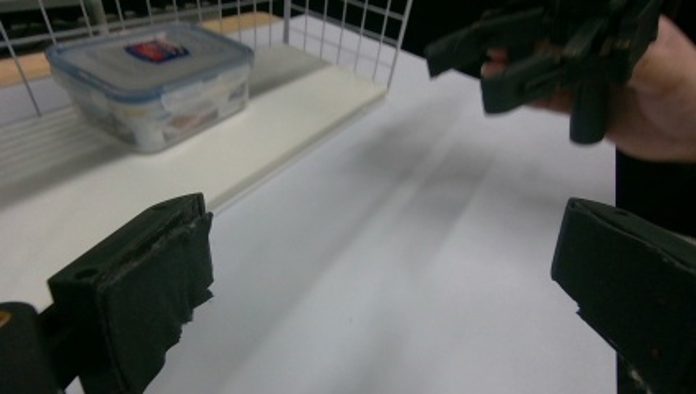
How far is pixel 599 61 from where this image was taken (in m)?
0.184

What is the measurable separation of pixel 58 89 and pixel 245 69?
16.2cm

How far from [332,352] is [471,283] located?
10.7 cm

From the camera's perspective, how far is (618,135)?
0.864 feet

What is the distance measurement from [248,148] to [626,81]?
244 millimetres

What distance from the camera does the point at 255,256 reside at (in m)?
0.223

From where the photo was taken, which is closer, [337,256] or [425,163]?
[337,256]

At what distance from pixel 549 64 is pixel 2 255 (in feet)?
0.983

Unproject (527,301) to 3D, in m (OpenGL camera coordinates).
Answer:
(0.119, -0.069, -0.234)

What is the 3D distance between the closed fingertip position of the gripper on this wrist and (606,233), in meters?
0.059

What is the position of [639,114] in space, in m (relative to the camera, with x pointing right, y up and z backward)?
(0.201, 0.058, -0.244)

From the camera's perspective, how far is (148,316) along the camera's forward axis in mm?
66

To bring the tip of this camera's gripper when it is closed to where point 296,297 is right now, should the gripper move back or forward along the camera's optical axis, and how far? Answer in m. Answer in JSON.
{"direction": "forward", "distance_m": 0.093}

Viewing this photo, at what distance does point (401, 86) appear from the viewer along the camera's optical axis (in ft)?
1.504

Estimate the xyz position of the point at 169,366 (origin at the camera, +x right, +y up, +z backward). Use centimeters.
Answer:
(-8.5, -8.0, -16.8)

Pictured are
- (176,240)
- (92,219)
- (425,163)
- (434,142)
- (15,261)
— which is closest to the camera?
(176,240)

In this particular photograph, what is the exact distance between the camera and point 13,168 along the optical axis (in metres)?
0.223

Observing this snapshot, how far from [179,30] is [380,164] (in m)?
0.204

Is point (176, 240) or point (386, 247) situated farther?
point (386, 247)

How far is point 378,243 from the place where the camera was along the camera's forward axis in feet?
0.817

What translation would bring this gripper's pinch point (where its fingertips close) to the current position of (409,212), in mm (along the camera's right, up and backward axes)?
(38, -4, -166)

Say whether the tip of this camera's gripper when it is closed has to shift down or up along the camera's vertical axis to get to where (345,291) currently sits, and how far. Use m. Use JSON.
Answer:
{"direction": "down", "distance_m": 0.049}

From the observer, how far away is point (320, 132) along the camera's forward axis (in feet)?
1.055

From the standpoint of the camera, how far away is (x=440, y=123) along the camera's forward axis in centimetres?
39.8

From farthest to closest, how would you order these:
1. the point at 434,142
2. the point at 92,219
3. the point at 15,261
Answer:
the point at 434,142 → the point at 92,219 → the point at 15,261

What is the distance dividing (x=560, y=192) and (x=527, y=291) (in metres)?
0.144
